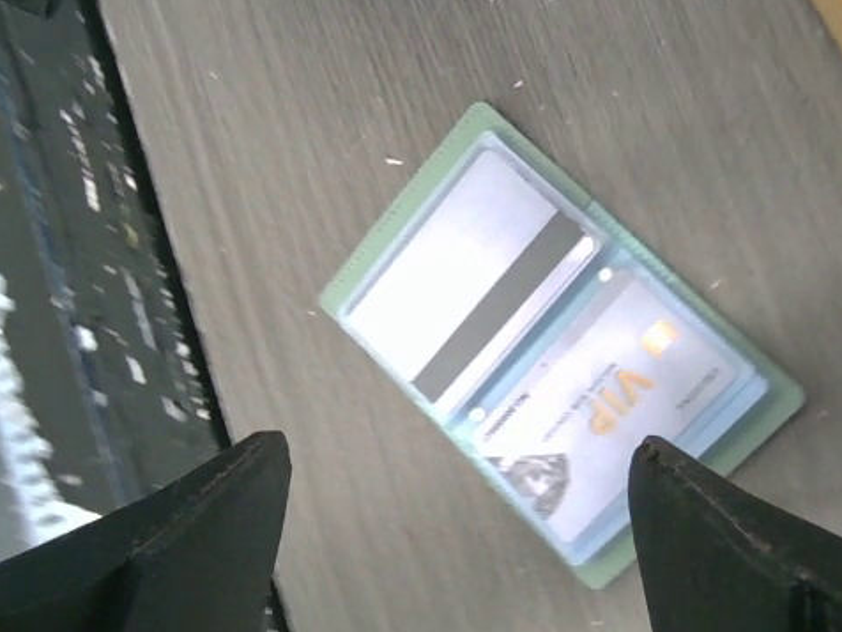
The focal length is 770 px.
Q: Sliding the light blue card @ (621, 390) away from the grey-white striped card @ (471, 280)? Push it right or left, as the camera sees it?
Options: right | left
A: right
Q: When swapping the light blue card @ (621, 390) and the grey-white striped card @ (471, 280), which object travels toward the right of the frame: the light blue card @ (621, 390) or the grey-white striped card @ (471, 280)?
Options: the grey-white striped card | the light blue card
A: the grey-white striped card
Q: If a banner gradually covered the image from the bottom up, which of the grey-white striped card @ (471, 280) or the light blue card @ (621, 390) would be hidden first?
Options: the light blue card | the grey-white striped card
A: the light blue card
